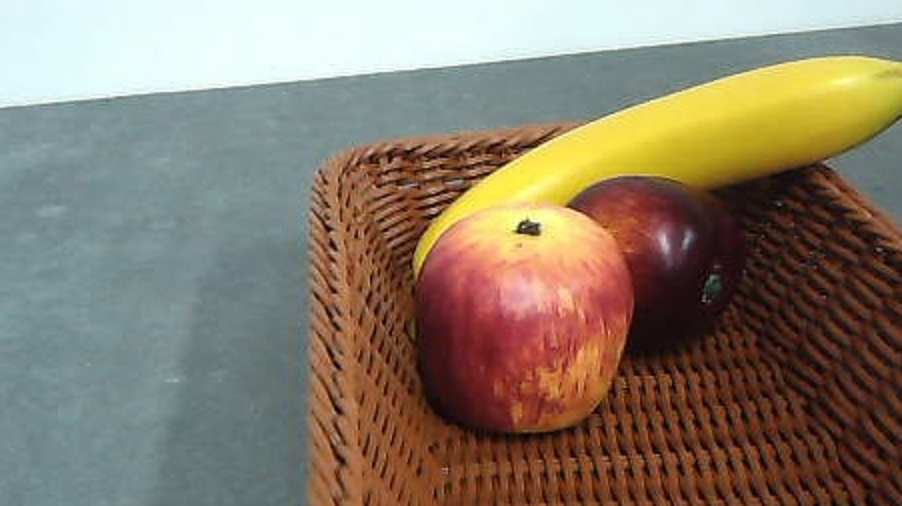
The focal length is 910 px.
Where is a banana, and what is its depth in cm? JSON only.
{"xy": [675, 129], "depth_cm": 34.5}
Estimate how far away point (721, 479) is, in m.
0.288
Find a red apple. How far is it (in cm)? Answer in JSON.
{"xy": [525, 317], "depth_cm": 27.3}
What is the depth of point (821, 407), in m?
0.306
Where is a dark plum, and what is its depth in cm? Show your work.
Position in the image: (669, 253)
Opposite edges: (634, 177), (701, 316)
Size in pixels = √((701 − 634)² + (316 − 177)²) = 154 px
Physical size ≈ 5.6 cm
Depth = focal length × physical size ÷ size in pixels = 910 × 5.6 ÷ 154 = 33.1 cm
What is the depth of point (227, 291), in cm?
43.2
